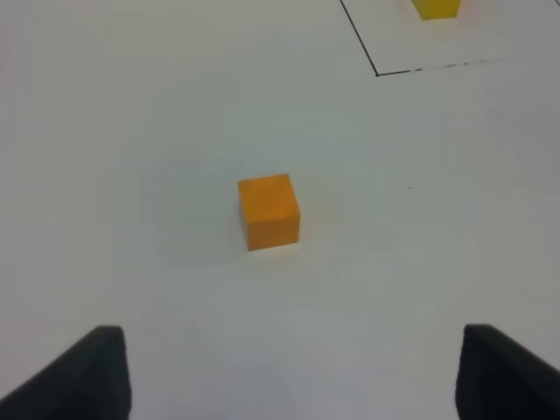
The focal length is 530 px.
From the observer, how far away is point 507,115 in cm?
50.3

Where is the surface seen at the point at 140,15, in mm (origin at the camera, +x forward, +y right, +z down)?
(590, -159, -218)

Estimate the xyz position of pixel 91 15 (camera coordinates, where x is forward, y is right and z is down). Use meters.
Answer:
(0.589, -0.212, -0.218)

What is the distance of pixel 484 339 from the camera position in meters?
0.114

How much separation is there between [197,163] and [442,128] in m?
0.226

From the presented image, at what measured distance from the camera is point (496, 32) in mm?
581

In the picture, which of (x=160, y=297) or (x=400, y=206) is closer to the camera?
(x=160, y=297)

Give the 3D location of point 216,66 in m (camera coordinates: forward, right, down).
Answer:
(0.540, -0.069, -0.148)

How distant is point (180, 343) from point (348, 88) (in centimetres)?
29.7

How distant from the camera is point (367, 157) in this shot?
468 millimetres

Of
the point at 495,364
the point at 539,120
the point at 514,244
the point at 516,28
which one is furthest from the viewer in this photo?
the point at 516,28

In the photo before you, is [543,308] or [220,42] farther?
[220,42]

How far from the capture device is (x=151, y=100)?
0.509m

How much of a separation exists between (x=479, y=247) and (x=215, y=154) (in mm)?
232

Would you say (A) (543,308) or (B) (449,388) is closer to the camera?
(B) (449,388)

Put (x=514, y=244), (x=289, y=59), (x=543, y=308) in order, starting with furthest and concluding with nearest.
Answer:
(x=289, y=59), (x=514, y=244), (x=543, y=308)

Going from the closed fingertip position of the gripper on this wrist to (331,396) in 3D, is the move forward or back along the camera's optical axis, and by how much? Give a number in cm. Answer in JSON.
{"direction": "forward", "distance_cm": 21.7}

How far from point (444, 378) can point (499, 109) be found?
0.278 metres

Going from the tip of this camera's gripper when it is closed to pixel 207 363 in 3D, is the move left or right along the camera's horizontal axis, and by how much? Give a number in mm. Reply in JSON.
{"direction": "left", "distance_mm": 54}

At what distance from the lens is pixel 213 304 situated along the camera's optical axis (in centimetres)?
37.9

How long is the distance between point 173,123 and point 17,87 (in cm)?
16.1

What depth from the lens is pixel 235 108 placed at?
1.653 feet

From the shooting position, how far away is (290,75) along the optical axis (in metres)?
0.534

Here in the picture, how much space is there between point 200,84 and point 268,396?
313mm

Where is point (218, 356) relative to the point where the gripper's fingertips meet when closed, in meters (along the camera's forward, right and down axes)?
(0.233, -0.048, 0.066)

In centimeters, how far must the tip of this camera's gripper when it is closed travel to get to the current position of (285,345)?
24.6

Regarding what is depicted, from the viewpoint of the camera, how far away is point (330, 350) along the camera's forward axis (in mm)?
360
